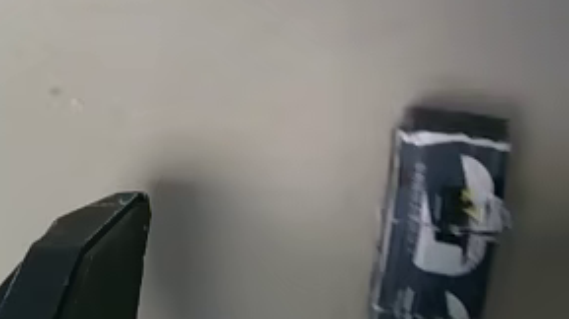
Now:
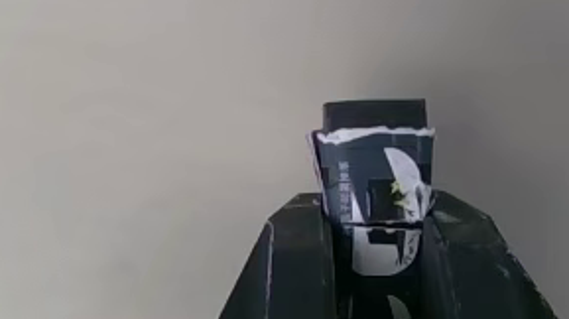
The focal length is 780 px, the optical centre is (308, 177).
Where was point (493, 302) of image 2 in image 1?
on the gripper
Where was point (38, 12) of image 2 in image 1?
[147, 105]
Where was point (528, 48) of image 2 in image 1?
out of view
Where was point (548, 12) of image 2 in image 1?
out of view
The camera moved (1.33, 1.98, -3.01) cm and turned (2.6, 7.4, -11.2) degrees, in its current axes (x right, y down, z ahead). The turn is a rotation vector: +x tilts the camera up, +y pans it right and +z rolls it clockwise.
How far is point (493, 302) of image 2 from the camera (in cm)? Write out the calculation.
Match in image 1: it moves with the camera, so can't triangulate
Estimated depth ≈ 9.3 cm
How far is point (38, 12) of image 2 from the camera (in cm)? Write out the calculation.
Match in image 1: (147, 105)
Lens distortion: small
Corrected for the turn = (147, 105) rotated by (-2.6, -7.4, 11.2) degrees = (54, 98)
Shift in y = 98 - 12 = 86 px
Pixels from centre = 98 - 177 = -79 px
Depth = (focal length * move down - pixels from centre * move ahead) / shift = (780 * 1.98 - (-79) * (-3.01)) / 86 = (1544.4 - 237.79) / 86 = 1306.61 / 86 = 15.2 cm
